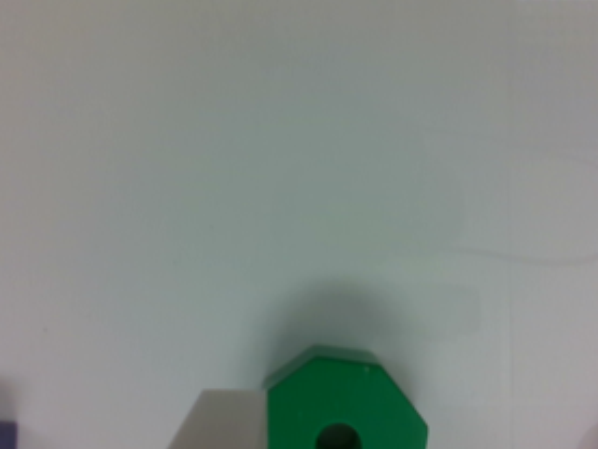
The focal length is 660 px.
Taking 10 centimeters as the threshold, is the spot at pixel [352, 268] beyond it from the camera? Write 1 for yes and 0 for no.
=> 1
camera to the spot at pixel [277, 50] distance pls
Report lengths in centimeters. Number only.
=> 25.7
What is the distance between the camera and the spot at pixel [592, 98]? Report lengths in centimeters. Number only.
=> 25.6
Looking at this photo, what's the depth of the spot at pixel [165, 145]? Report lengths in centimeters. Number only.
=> 25.6
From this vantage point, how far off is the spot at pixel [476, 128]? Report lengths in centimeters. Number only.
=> 25.6
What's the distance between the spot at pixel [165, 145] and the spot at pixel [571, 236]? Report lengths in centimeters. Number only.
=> 15.9
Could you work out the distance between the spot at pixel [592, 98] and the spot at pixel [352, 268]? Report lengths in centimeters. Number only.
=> 11.2
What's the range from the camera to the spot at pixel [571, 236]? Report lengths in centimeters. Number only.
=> 25.4
